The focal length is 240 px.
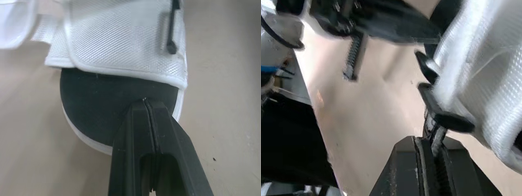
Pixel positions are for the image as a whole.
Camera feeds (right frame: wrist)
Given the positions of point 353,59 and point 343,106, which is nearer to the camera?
point 353,59

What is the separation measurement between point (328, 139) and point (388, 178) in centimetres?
24.3

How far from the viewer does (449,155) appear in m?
0.07

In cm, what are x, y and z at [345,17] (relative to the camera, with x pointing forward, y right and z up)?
(18.2, -3.4, 5.8)

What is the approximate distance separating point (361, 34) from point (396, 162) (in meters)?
0.15

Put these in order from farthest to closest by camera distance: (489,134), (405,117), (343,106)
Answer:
(343,106)
(405,117)
(489,134)

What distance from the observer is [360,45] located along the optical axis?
0.21 meters

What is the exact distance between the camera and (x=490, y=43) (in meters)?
0.08

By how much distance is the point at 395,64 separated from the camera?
243 mm

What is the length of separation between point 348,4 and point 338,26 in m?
0.02

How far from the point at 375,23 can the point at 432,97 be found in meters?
0.11

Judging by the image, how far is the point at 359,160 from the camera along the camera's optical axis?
0.779 ft

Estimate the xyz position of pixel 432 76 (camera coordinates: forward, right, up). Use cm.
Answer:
(9.5, 1.6, 0.8)

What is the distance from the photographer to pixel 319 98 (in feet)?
1.17

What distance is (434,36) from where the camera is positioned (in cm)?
16.1

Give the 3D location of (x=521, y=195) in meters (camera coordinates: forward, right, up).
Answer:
(0.116, 0.067, -0.050)

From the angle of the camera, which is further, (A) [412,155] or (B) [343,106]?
(B) [343,106]

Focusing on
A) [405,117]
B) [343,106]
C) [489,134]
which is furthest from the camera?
[343,106]

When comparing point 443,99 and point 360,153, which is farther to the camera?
point 360,153

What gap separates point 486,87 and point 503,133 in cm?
1.6

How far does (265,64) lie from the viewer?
0.28 meters

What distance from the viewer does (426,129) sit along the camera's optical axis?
8.5 cm

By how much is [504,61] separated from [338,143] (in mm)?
234
